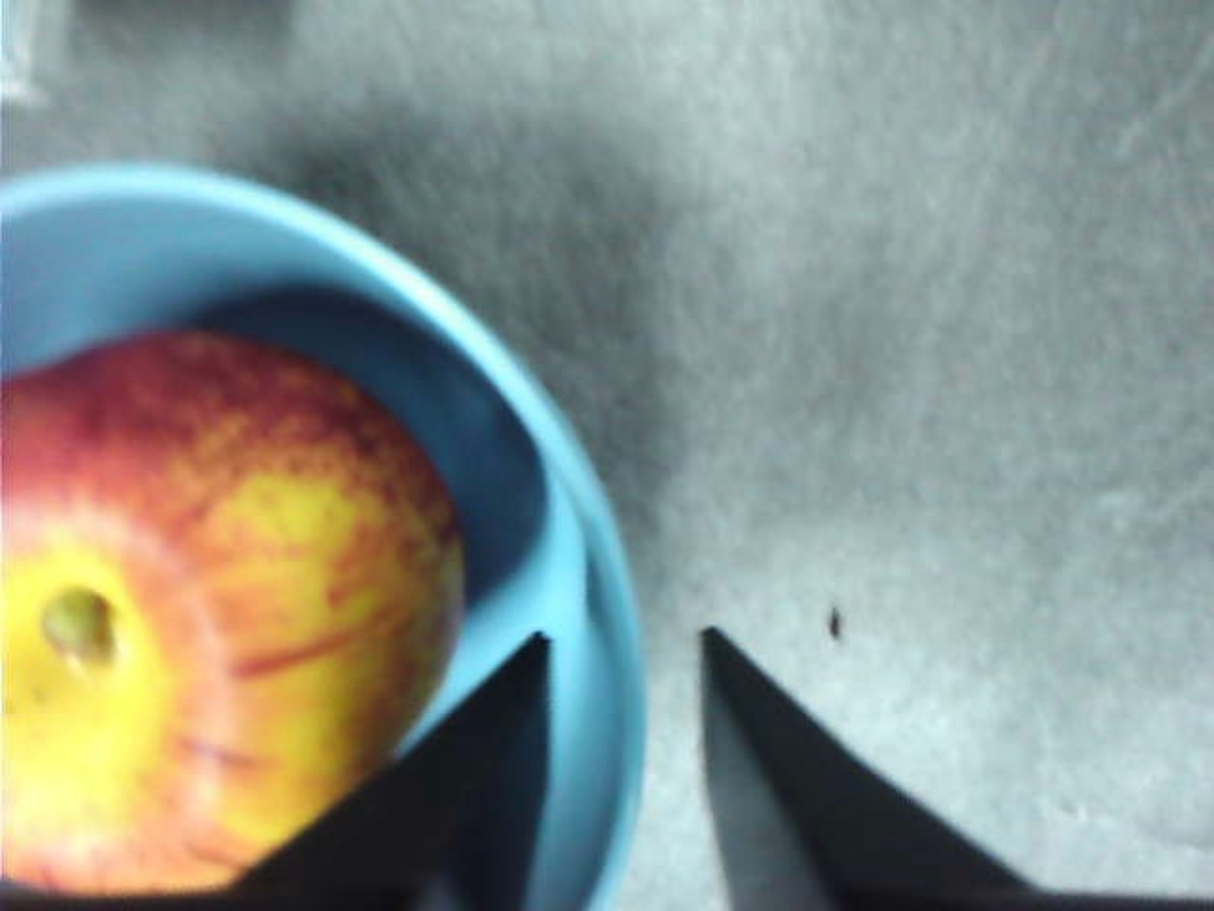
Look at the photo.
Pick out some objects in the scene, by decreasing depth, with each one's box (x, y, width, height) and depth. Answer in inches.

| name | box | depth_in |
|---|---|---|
| blue bowl | [0, 165, 645, 742] | 4.3 |
| red yellow apple | [0, 330, 463, 564] | 3.7 |

